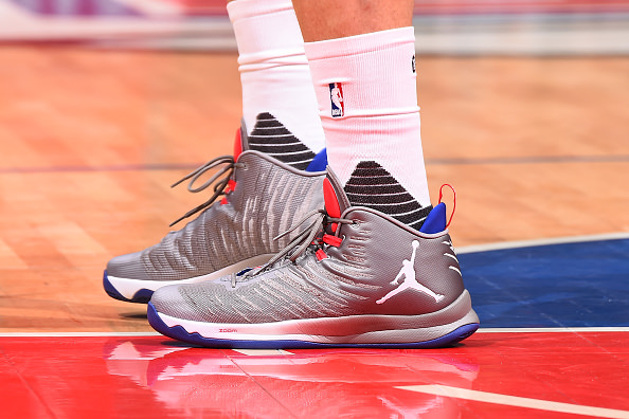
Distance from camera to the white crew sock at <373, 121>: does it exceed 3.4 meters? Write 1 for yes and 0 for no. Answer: 0
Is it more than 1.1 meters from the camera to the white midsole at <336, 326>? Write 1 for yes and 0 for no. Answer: 1
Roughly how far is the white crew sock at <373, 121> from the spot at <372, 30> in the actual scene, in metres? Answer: approximately 0.09 meters
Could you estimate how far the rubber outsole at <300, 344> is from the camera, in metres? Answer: approximately 1.83 meters
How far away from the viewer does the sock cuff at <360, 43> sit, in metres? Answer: approximately 1.81 meters
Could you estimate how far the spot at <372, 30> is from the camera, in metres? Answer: approximately 1.81 meters
